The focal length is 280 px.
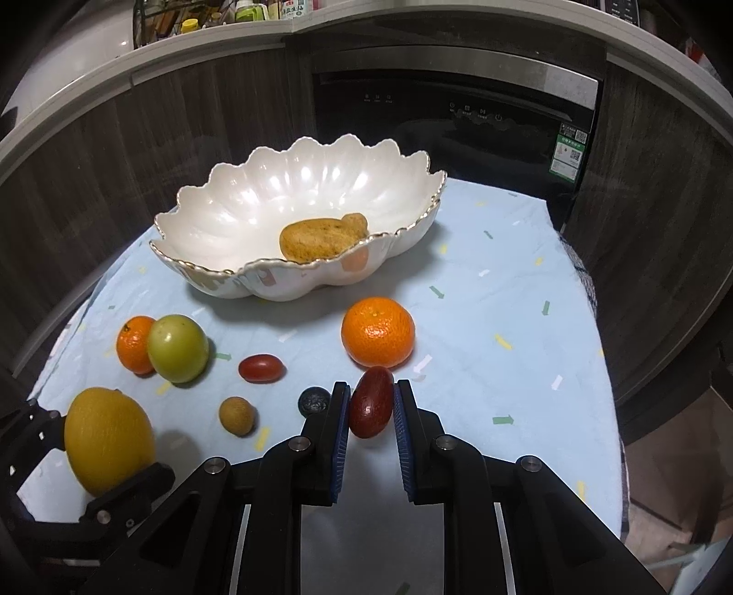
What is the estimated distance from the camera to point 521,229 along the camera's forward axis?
0.275 m

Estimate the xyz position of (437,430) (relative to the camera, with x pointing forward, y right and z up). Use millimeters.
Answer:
(86, 22, -38)

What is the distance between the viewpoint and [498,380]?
0.533 feet

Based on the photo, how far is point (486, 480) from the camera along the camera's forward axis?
0.060m

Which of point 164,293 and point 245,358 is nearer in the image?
point 245,358

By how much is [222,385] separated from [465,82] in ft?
1.657

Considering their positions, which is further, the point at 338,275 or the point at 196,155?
the point at 196,155

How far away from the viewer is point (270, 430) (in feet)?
0.488

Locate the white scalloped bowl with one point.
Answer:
(220,270)

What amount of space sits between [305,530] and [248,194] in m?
0.348

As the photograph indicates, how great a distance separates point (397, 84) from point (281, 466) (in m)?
0.564

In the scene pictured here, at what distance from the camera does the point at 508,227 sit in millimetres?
281

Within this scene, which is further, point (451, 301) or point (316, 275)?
point (451, 301)

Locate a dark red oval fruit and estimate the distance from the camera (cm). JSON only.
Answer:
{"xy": [372, 408], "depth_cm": 11.0}

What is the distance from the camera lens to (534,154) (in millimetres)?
323

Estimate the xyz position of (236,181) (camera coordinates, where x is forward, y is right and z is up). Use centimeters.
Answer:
(29.7, -16.8, 16.7)

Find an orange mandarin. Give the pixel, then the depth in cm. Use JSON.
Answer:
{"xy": [379, 331], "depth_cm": 15.9}

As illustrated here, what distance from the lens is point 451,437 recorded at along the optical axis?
8.0 cm

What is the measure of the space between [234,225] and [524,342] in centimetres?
31.4

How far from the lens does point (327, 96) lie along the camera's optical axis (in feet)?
1.611
